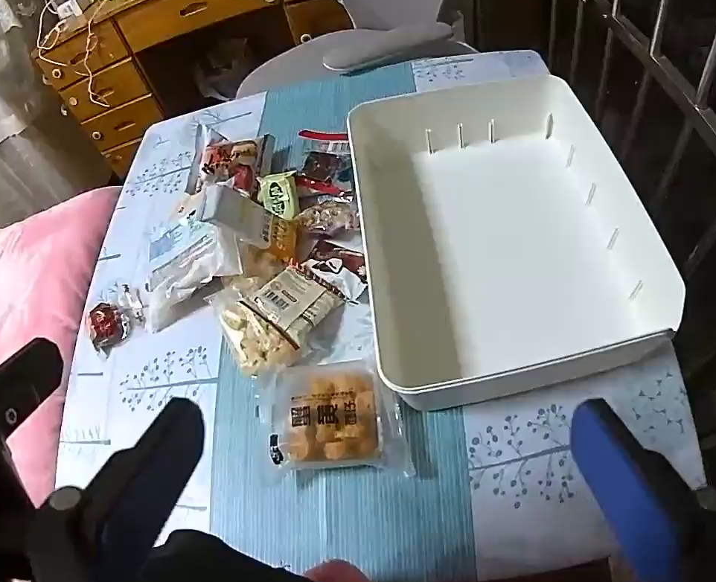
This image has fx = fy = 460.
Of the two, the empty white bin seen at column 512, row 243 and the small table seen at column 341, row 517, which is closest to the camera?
the small table
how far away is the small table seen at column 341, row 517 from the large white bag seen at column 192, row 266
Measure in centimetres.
28.6 centimeters
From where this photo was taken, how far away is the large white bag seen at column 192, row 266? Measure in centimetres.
45.4 centimeters
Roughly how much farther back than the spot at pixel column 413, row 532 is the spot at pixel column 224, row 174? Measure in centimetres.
18.8 centimeters
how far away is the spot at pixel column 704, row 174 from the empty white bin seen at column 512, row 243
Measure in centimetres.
29.5 centimeters
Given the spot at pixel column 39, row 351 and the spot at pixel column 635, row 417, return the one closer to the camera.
the spot at pixel column 39, row 351
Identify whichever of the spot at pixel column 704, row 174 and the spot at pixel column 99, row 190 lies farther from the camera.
the spot at pixel column 99, row 190
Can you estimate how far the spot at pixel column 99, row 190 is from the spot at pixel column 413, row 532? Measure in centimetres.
89.3 centimeters
